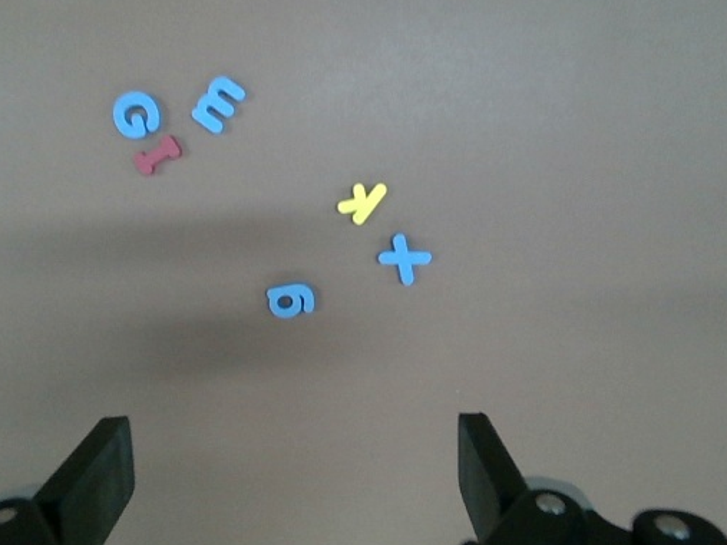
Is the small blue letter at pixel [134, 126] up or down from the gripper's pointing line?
To aim directly at the small blue letter at pixel [134, 126], the end effector must shift, in its own frame, up.
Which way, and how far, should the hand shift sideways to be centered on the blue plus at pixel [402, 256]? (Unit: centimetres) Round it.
The left-right offset of the blue plus at pixel [402, 256] with respect to the end effector is 6 centimetres to the right.
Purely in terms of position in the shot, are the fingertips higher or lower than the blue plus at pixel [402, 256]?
The fingertips are lower in the shot.
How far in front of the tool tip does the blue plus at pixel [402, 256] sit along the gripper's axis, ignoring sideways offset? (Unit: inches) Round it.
The forward distance from the fingertips along the tool axis to the blue plus at pixel [402, 256] is 9 inches.
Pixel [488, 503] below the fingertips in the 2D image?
Yes.
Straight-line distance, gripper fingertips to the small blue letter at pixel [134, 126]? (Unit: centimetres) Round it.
Straight-line range from the fingertips to the small blue letter at pixel [134, 126]: 28 centimetres.
